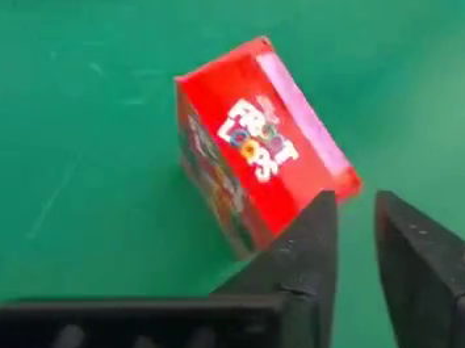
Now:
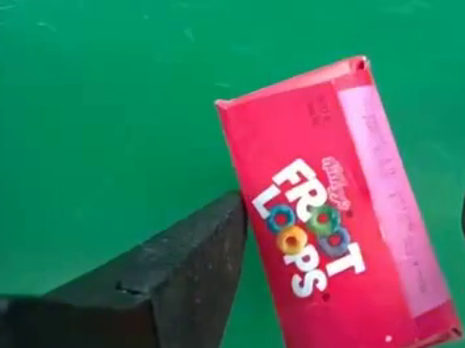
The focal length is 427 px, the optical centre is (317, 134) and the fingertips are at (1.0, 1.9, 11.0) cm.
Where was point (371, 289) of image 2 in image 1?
[306, 168]
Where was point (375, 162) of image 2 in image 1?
[289, 96]
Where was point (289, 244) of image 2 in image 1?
[249, 152]
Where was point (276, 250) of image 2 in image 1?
[240, 157]
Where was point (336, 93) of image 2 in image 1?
[255, 59]
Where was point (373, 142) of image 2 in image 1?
[285, 84]
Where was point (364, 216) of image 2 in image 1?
[290, 126]
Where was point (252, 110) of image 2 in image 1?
[202, 78]
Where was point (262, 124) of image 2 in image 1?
[210, 85]
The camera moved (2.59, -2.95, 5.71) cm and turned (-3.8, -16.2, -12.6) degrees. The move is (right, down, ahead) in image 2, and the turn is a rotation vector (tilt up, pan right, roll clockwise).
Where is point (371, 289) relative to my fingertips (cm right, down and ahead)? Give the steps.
Same point in image 1: (306, 168)
Lens distortion: small
Without the rotation = (306, 168) rotated by (3.8, 16.2, 12.6) degrees = (424, 151)
Shift in y = 151 - 289 = -138 px
Pixels from centre = 151 - 134 = 17 px
Depth = (focal length × move down - pixels from centre × move ahead) / shift = (427 × (-2.95) - 17 × 5.71) / (-138) = (-1259.65 - 97.07) / (-138) = -1356.72 / (-138) = 9.8 cm
Right of the camera = (x - centre x) × depth / focal length = (371 - 317) × 9.8 / 427 = 1.2 cm
Down from the camera = (y - centre y) × depth / focal length = (289 - 134) × 9.8 / 427 = 3.6 cm
Offset = (right, down, depth) - fingertips = (1.2, 3.6, 9.8) - (1.0, 1.9, 11.0) = (0.2, 1.7, -1.2) cm
Is that point where the fingertips would close? maybe
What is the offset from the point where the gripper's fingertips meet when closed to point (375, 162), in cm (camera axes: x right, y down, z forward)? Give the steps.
Same point in image 1: (289, 96)
Lens distortion: small
Without the rotation = (289, 96) rotated by (3.8, 16.2, 12.6) degrees = (423, 74)
Shift in y = 74 - 162 = -88 px
Pixels from centre = 74 - 134 = -60 px
Depth = (focal length × move down - pixels from centre × move ahead) / shift = (427 × (-2.95) - (-60) × 5.71) / (-88) = (-1259.65 - (-342.6)) / (-88) = -917.05 / (-88) = 10.4 cm
Right of the camera = (x - centre x) × depth / focal length = (375 - 317) × 10.4 / 427 = 1.4 cm
Down from the camera = (y - centre y) × depth / focal length = (162 - 134) × 10.4 / 427 = 0.7 cm
Offset = (right, down, depth) - fingertips = (1.4, 0.7, 10.4) - (1.0, 1.9, 11.0) = (0.4, -1.2, -0.6) cm
Is that point where the fingertips would close? maybe
